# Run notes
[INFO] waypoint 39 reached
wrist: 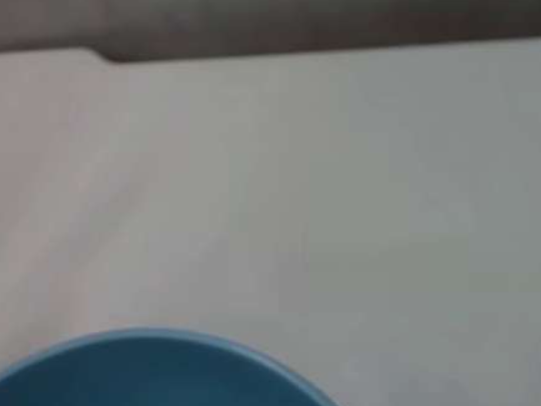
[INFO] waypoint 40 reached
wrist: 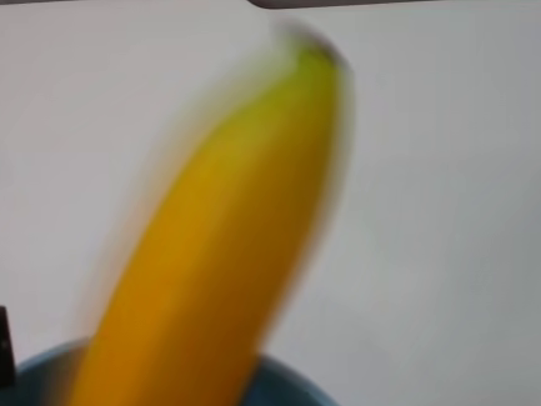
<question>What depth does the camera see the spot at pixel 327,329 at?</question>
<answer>Maybe 0.316 metres.</answer>
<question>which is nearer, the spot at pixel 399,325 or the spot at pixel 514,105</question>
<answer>The spot at pixel 399,325 is nearer the lens.</answer>
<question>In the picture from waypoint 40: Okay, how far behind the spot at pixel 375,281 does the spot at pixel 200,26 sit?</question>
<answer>The spot at pixel 200,26 is 0.164 metres farther back.</answer>
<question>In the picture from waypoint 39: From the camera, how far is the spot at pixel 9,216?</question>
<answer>About 0.428 metres.</answer>
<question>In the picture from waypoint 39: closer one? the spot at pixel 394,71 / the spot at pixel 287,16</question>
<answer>The spot at pixel 394,71, I think.</answer>
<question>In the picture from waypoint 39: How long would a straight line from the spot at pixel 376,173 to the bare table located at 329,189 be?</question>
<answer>About 0.025 metres.</answer>
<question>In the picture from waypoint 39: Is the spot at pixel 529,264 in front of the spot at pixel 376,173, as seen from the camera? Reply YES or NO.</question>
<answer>YES</answer>
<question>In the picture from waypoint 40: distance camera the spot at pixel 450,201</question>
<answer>Its depth is about 0.339 metres.</answer>
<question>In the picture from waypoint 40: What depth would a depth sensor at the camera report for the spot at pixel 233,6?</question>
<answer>The depth is 0.490 metres.</answer>
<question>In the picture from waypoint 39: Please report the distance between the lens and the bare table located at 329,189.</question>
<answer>Close to 0.380 metres.</answer>
